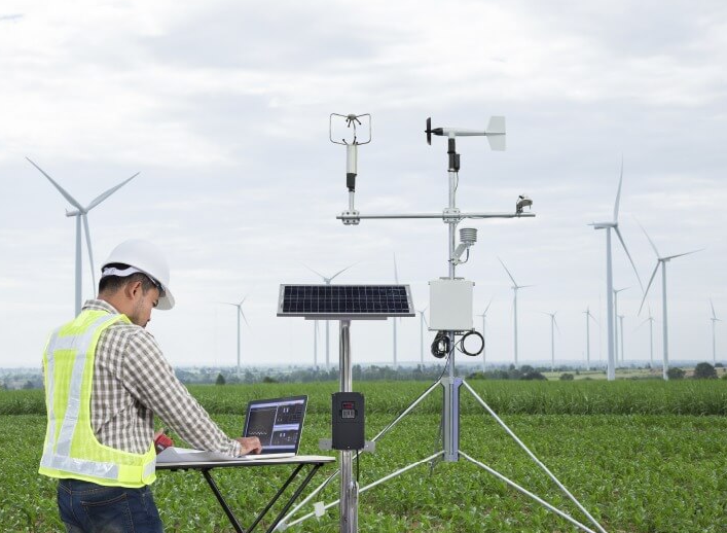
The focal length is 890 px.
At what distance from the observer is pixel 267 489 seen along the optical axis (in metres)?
9.32

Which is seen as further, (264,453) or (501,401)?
(501,401)

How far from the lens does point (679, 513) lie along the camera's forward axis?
8328 millimetres

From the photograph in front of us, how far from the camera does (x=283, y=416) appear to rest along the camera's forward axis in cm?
491

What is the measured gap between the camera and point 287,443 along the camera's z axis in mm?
4841

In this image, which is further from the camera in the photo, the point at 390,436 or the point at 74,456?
the point at 390,436

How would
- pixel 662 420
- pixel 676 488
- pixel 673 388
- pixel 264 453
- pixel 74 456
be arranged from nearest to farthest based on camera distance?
pixel 74 456
pixel 264 453
pixel 676 488
pixel 662 420
pixel 673 388

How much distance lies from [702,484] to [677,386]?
14.1 meters

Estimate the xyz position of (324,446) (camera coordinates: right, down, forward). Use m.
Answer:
(-0.23, 1.06, 5.25)

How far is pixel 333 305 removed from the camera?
5.36m

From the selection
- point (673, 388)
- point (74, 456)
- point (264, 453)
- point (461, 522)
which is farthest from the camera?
point (673, 388)

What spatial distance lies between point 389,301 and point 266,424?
1.06 m

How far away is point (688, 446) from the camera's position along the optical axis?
13379 millimetres

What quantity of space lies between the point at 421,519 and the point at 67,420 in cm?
491

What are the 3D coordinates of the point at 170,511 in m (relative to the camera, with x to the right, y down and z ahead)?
(-1.76, 2.23, 8.08)

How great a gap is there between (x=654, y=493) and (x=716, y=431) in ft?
26.1

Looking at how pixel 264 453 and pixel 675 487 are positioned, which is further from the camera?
pixel 675 487

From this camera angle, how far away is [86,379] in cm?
345

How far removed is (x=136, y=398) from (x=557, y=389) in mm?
20476

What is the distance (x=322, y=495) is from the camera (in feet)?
29.4

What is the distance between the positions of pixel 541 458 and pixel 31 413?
58.5ft

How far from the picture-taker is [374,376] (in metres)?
50.8

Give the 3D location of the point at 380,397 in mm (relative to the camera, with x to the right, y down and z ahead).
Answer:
(434, 3261, 22154)
